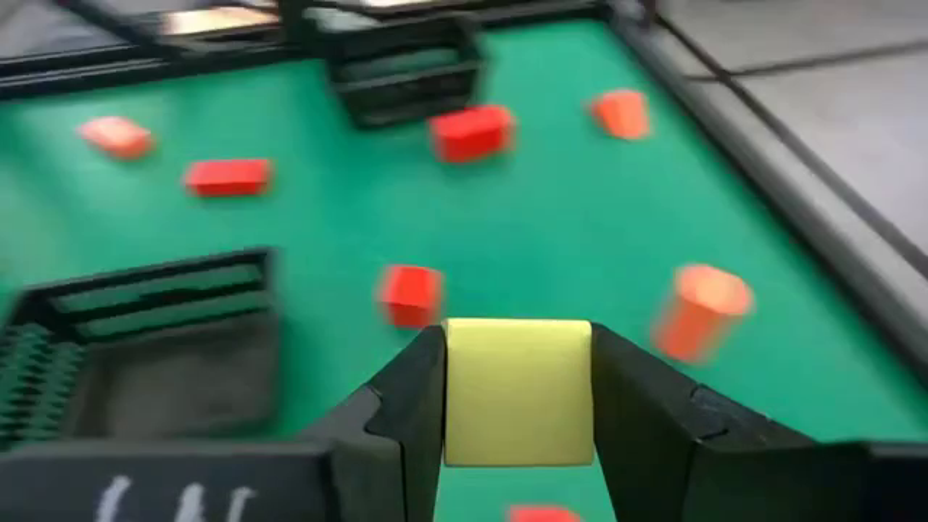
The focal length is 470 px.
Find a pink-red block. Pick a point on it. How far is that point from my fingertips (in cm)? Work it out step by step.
Where the fingertips would meet: at (513, 344), depth ≈ 10.9 cm
Pink-red block: at (411, 289), depth ≈ 29.4 cm
Ahead = object depth - fingertip depth = 29.4 - 10.9 = 18.5 cm
Right of the fingertips ≈ -4.6 cm
Down from the fingertips ≈ -0.3 cm
Straight-line distance = √(ahead² + right² + down²) = √(18.5² + (-4.6)² + (-0.3)²) = 19.1 cm
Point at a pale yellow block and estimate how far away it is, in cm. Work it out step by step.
Pixel: (519, 389)
Edge pixels: (519, 319), (519, 466)
Size in the image = 466 - 319 = 147 px
Real size ≈ 2.8 cm
Distance = focal length · real size / size in the image = 470 · 2.8 / 147 = 9.0 cm
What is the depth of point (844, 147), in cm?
170.7
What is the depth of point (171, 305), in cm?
29.9
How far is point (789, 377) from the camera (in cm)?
27.9
